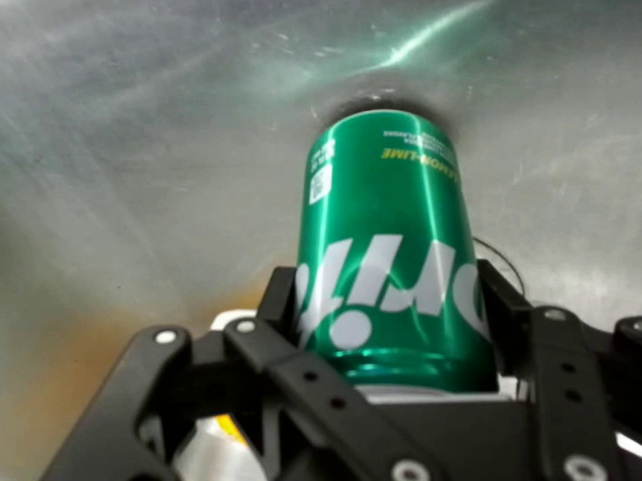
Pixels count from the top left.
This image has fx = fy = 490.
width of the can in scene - 0.049 meters
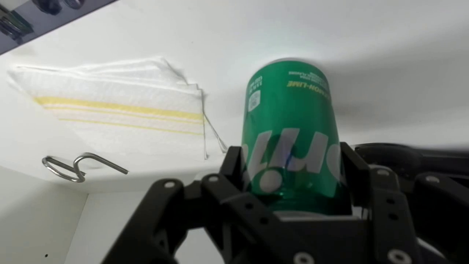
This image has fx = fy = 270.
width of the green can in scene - 0.054 meters
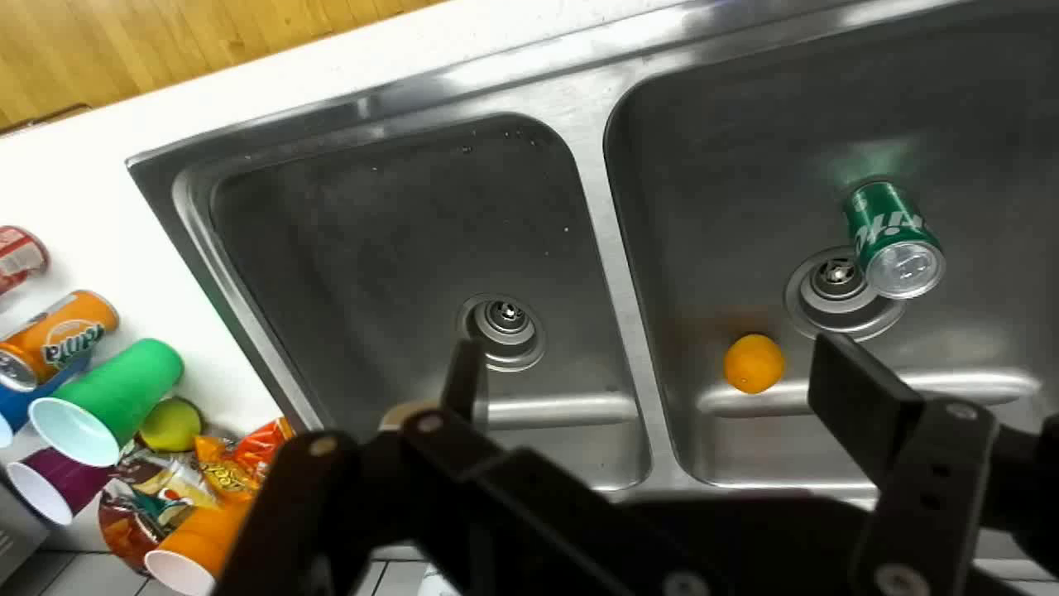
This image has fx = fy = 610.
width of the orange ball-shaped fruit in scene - 0.059 meters
